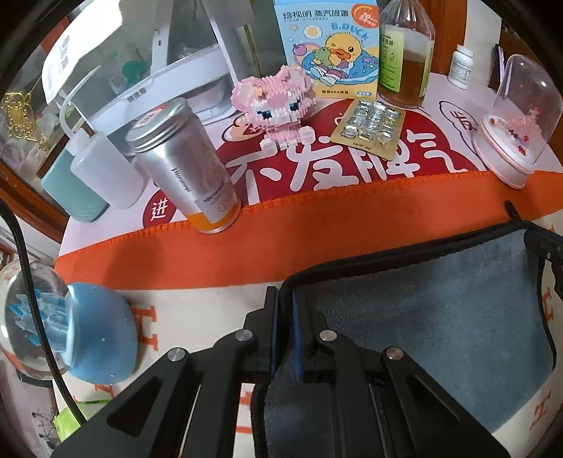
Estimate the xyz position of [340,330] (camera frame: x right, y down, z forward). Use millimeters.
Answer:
(39, 59, 129)

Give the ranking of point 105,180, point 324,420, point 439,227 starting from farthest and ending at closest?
point 105,180 → point 439,227 → point 324,420

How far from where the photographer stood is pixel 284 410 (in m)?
0.113

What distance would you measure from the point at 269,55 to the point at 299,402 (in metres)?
0.473

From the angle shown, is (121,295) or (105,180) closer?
(121,295)

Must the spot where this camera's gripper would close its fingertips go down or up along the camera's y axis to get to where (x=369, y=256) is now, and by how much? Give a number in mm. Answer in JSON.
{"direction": "up", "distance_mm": 22}

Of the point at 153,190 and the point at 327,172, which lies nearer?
the point at 327,172

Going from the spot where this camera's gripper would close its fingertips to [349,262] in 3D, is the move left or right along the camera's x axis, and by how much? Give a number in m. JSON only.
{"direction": "right", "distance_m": 0.049}

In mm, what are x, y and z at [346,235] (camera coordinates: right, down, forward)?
(53, -2, 169)

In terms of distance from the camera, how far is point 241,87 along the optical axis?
16.6 cm

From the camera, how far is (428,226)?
6.20 inches

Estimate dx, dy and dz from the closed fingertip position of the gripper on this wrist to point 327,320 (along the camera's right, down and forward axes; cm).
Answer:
(3.1, 1.8, 0.3)

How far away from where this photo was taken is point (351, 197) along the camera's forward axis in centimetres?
18.3

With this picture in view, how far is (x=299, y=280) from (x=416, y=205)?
0.127 metres

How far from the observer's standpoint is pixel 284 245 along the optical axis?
17.6 centimetres

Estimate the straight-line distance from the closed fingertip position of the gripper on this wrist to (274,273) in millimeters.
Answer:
38

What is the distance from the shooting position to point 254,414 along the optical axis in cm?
11.1

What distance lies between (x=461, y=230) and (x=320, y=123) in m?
0.198

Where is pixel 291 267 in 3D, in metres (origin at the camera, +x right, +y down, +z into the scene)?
(0.009, 0.022, 0.167)

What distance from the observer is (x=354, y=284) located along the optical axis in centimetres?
14.1

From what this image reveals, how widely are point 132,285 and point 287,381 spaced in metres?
0.180

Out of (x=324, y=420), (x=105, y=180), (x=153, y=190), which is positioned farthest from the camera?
(x=153, y=190)

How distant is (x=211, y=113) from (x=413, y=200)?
28.3 centimetres

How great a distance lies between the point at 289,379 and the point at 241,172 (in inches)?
7.74

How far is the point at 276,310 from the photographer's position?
0.332ft

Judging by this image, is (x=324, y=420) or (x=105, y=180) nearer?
(x=324, y=420)

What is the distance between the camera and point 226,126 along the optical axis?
26.7 centimetres
